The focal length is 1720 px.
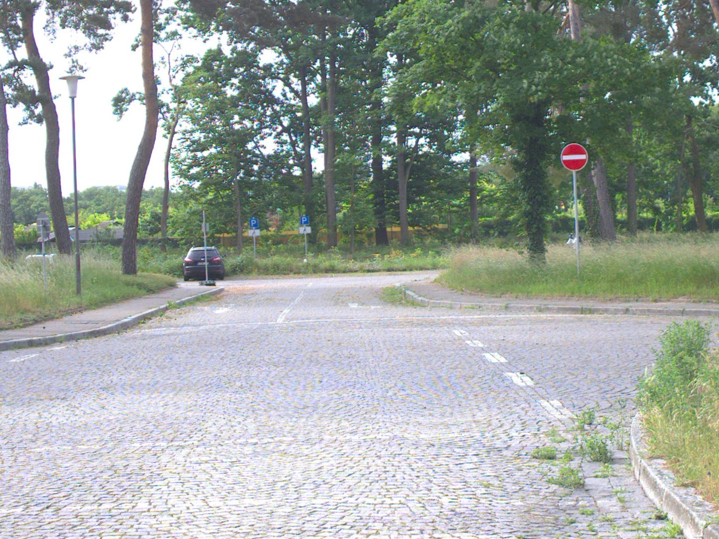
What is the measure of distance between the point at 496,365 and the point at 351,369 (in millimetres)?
1638

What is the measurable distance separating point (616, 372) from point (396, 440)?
5910mm

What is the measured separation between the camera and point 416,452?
1186 cm

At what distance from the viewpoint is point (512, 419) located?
13.8m

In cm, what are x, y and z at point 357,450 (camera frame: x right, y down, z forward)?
(-1, 127, 1212)

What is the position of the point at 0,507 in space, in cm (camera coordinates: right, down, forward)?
(-206, 136, 985)

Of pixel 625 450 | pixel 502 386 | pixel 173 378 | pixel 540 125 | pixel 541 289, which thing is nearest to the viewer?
pixel 625 450

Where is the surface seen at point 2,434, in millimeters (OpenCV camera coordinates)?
(-2920, 1334, 14044)

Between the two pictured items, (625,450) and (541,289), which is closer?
(625,450)

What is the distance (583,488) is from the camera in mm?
10260

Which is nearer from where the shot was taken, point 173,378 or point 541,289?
point 173,378

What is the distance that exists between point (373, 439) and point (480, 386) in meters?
4.52

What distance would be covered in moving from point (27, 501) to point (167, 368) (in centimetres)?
1023

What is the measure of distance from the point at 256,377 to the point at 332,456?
265 inches

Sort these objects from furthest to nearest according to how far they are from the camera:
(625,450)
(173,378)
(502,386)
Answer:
(173,378)
(502,386)
(625,450)

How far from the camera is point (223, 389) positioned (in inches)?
680

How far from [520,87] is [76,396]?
23304 millimetres

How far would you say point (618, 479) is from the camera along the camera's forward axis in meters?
10.7

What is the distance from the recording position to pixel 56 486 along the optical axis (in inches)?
422

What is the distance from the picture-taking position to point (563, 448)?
12092mm

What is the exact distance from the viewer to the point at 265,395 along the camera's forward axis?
53.7ft

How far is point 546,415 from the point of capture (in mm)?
14178

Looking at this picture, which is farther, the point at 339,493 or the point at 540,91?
the point at 540,91
